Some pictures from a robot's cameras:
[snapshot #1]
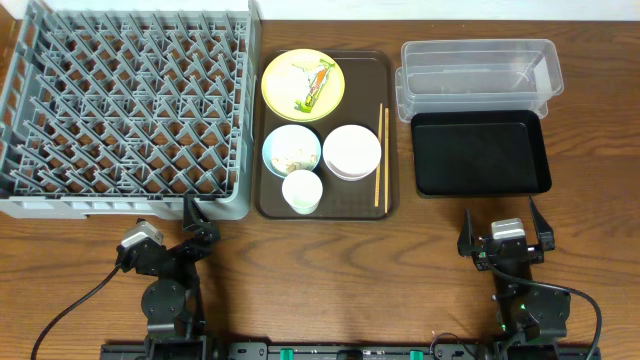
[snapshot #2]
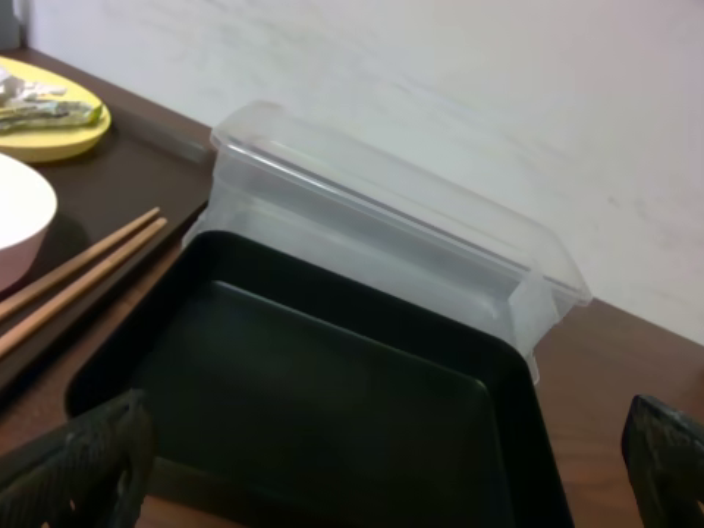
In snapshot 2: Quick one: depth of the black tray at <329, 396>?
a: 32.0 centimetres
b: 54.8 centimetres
a: 32.0 centimetres
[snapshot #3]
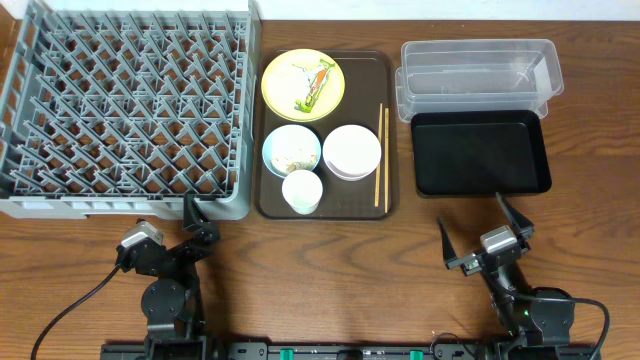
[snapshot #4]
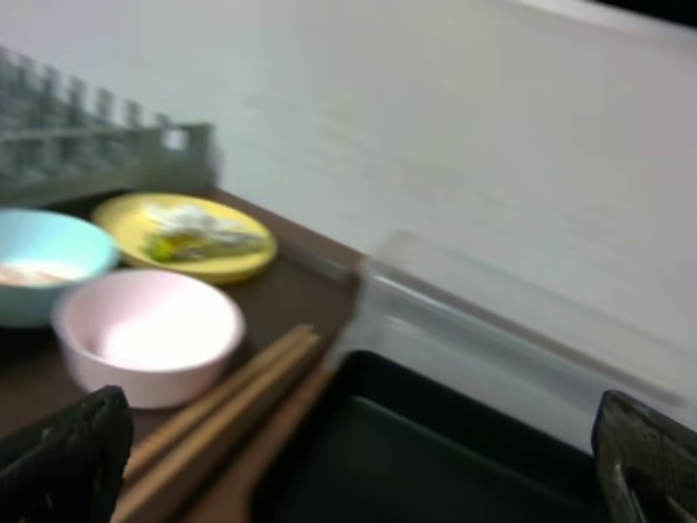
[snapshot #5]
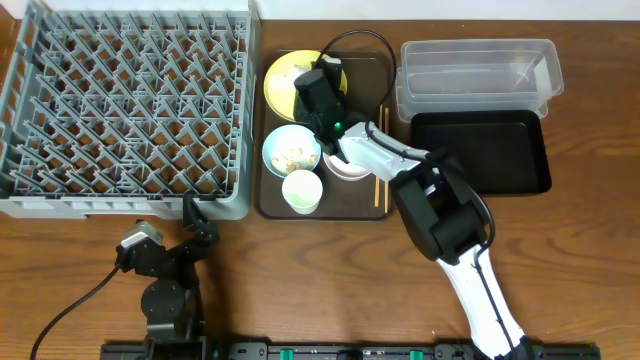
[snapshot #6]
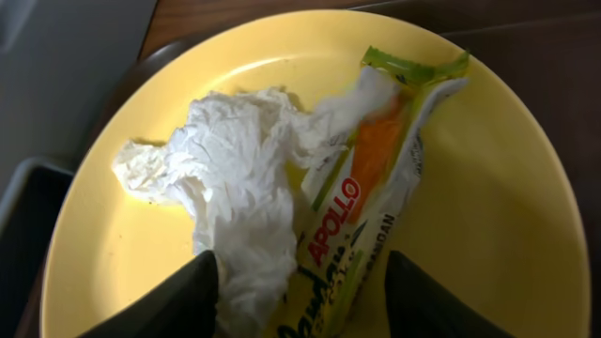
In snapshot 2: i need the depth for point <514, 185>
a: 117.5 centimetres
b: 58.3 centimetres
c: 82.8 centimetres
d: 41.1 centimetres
b: 58.3 centimetres
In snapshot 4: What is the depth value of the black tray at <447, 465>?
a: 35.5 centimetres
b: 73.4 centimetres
a: 35.5 centimetres
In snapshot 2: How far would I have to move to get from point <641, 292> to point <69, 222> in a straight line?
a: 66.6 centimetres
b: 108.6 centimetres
a: 66.6 centimetres
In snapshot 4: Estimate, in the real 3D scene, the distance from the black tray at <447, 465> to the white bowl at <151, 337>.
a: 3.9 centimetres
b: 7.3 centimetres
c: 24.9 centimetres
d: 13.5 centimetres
c: 24.9 centimetres
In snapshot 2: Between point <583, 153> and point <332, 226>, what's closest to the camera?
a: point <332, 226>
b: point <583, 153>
a: point <332, 226>
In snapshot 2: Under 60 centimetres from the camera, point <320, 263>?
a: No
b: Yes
b: Yes
